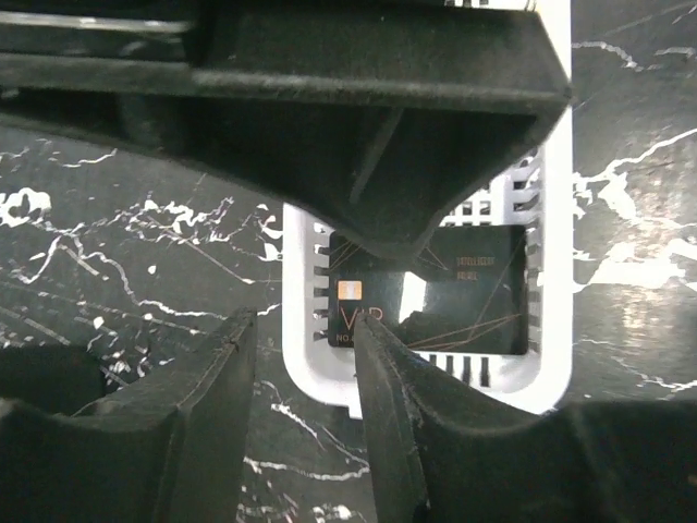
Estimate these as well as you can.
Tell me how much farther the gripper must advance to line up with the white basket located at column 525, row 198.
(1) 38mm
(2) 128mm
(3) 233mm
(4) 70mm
(4) 70mm
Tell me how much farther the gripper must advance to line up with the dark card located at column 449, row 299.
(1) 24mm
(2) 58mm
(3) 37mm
(3) 37mm
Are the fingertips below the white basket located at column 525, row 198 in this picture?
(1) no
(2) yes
(2) yes
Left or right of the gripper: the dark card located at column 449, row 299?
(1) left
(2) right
(2) right
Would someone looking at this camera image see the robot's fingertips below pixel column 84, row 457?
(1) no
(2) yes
(1) no
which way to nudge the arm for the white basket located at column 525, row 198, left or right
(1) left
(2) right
(2) right
